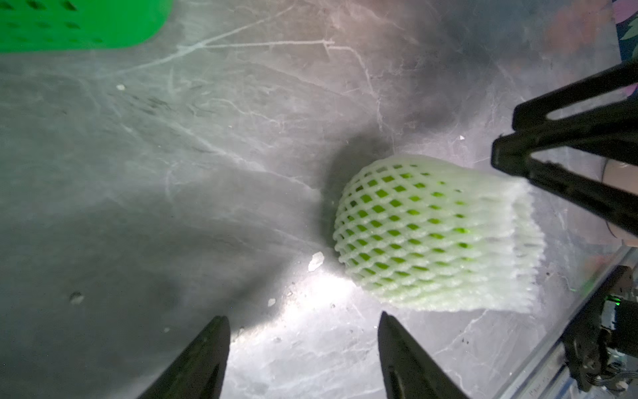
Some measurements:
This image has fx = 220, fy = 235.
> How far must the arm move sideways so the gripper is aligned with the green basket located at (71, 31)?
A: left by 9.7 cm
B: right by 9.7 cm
A
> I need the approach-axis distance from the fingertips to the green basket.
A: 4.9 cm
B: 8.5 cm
A
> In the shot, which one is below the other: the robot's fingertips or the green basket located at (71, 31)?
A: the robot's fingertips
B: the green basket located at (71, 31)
A
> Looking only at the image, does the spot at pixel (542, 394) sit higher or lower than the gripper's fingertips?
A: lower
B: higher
A
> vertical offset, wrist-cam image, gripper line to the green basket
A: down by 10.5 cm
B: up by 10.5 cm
B
